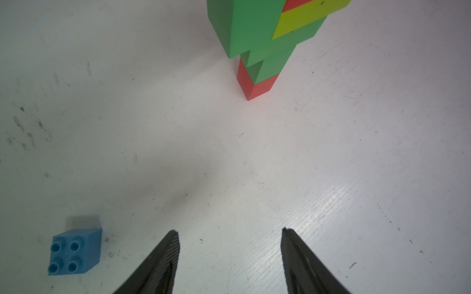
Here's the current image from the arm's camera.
Query: Move the end effector until it points at the loose light blue brick at pixel (74, 252) — how far in each direction, sideways and vertical? Measure in cm.
Result: left by 14.2 / down by 5.9
Query: How far away along the pointing direction is the loose light blue brick at pixel (74, 252) from the gripper fingertips? Measure in cm.
Result: 2.9
